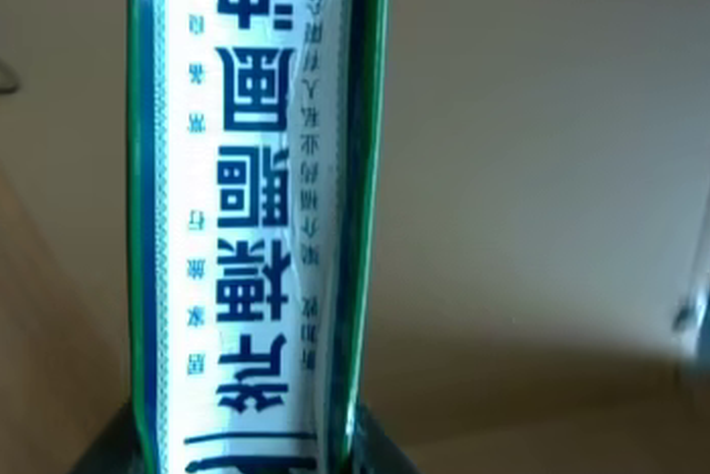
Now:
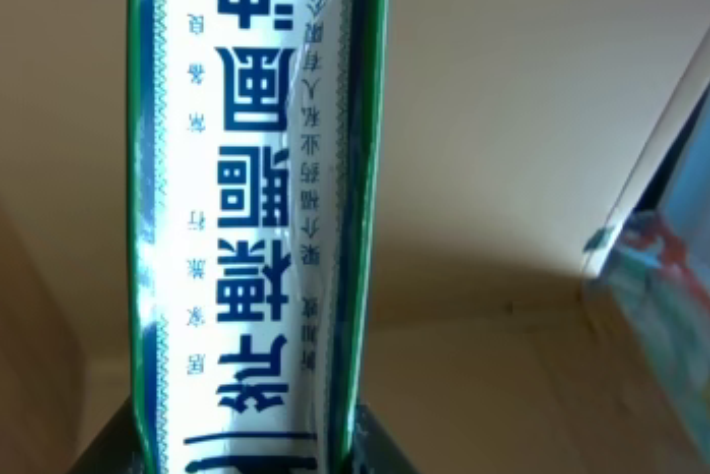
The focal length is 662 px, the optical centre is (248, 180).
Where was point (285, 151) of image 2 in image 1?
moved
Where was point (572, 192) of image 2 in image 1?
[639, 271]
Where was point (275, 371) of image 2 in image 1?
moved
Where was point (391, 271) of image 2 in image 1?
[474, 371]
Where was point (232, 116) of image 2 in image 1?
moved
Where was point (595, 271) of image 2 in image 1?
[691, 352]
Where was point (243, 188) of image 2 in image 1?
moved
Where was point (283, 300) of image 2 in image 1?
moved
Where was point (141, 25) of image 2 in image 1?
on the gripper
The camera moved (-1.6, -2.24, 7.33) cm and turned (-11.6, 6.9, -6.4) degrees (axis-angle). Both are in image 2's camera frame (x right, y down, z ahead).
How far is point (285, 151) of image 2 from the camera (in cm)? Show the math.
In image 1: it moved, so can't triangulate
Depth by eye ≈ 7.3 cm
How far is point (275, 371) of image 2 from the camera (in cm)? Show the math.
In image 1: it moved, so can't triangulate
Depth by eye ≈ 7.6 cm
